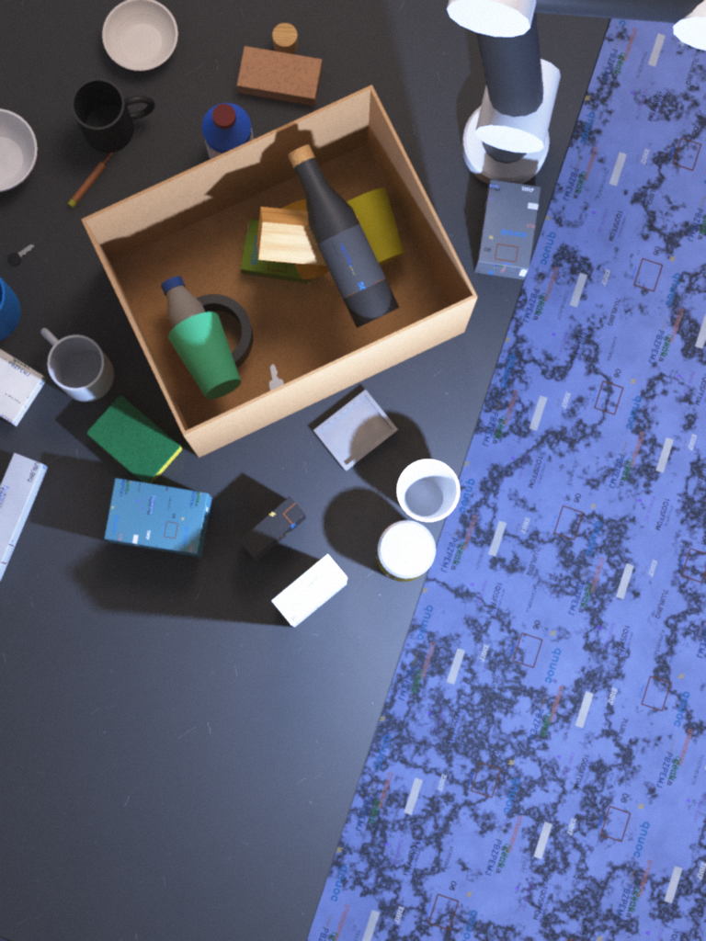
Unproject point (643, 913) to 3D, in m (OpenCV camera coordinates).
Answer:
(0.512, 0.780, 2.878)

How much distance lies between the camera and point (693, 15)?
1781 millimetres

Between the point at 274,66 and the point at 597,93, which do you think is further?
the point at 597,93

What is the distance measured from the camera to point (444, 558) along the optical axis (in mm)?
2947

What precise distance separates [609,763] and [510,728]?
0.185 meters

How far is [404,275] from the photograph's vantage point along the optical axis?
2.244 meters

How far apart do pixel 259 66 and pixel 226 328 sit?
0.364m

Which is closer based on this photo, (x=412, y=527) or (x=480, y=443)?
(x=412, y=527)

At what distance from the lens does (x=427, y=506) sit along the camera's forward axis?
7.239 feet

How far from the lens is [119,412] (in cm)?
219.0

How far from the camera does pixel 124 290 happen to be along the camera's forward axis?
7.343 ft

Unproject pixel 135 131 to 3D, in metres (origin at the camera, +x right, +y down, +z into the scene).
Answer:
(-0.301, -0.469, 2.267)

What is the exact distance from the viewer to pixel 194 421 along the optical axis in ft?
7.278

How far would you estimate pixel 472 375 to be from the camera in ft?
7.321

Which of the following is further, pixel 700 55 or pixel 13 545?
pixel 700 55

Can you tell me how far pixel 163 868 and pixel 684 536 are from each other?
1.235 m

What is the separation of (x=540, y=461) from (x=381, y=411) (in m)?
0.815
